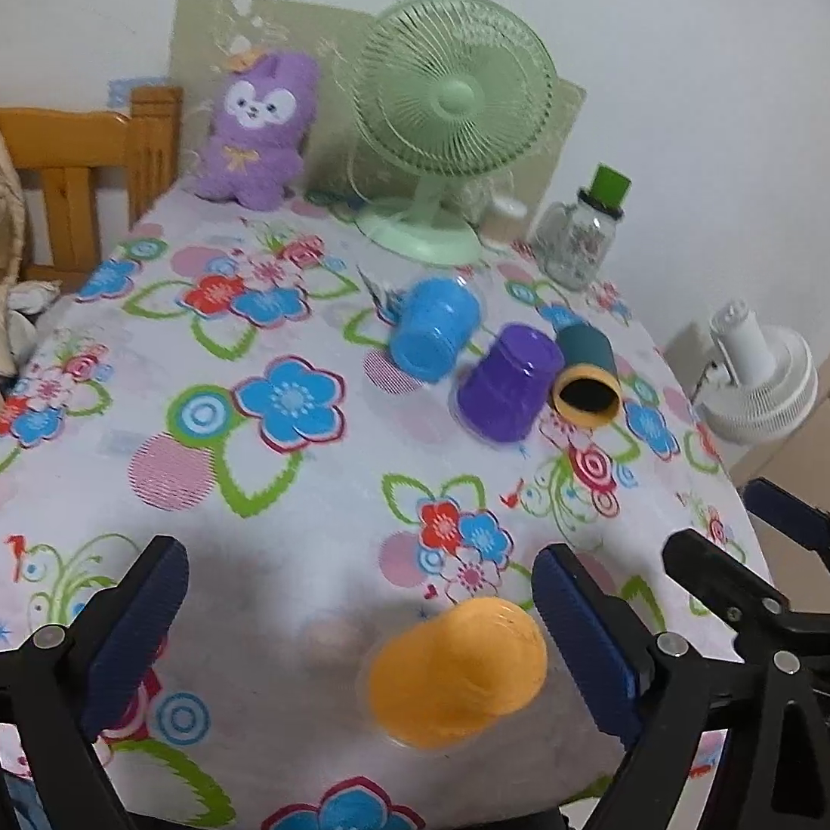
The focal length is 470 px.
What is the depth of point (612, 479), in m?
0.36
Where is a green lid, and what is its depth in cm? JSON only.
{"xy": [609, 187], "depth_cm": 50.3}
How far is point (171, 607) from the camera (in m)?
0.10
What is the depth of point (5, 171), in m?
0.49
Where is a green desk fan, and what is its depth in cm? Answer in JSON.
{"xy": [454, 78], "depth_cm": 35.1}
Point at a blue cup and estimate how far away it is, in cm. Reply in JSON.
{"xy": [441, 310], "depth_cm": 36.7}
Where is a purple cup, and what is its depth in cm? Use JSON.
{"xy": [500, 399], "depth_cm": 32.9}
